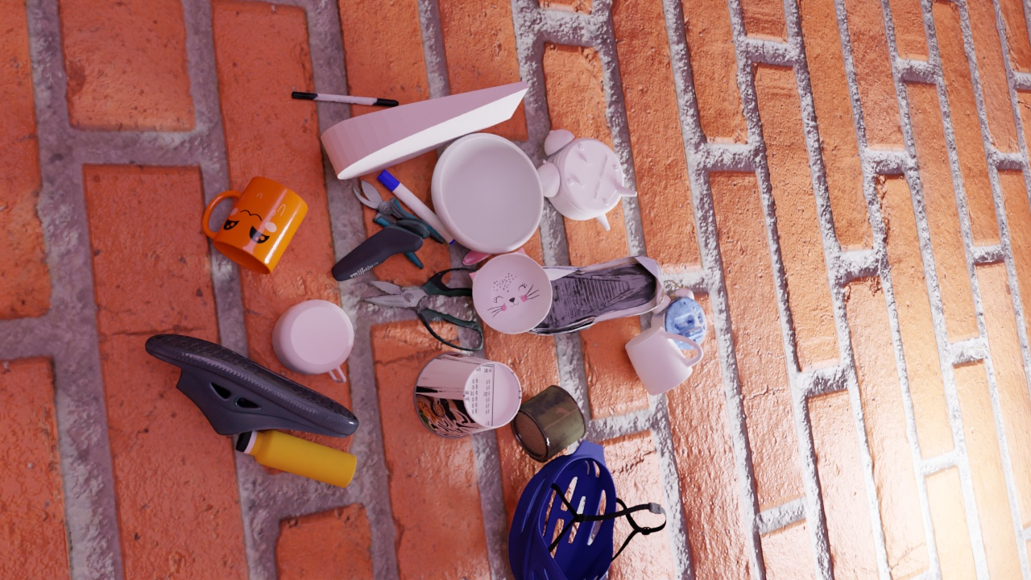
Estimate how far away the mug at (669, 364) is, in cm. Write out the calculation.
Endpoints: (640, 379), (699, 345)
Real span ≈ 11.1 cm
Apparent span = sqrt((699 - 640)^2 + (379 - 345)^2) = 68 px
Focal length ≈ 740 px
Distance from the camera = focal length * real span / apparent span = 740 * 11.1 / 68 = 120.8 cm
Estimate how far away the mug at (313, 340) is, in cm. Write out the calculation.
Endpoints: (313, 299), (313, 374)
Real span ≈ 9.5 cm
Apparent span = 374 - 299 = 75 px
Distance from the camera = focal length * real span / apparent span = 740 * 9.5 / 75 = 93.7 cm
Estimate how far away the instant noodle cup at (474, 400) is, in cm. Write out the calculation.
Endpoints: (413, 395), (522, 395)
Real span ≈ 14.8 cm
Apparent span = 522 - 413 = 109 px
Distance from the camera = focal length * real span / apparent span = 740 * 14.8 / 109 = 100.5 cm
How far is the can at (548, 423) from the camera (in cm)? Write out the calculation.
Endpoints: (518, 442), (577, 403)
Real span ≈ 10.3 cm
Apparent span = sqrt((577 - 518)^2 + (442 - 403)^2) = 71 px
Distance from the camera = focal length * real span / apparent span = 740 * 10.3 / 71 = 107.4 cm
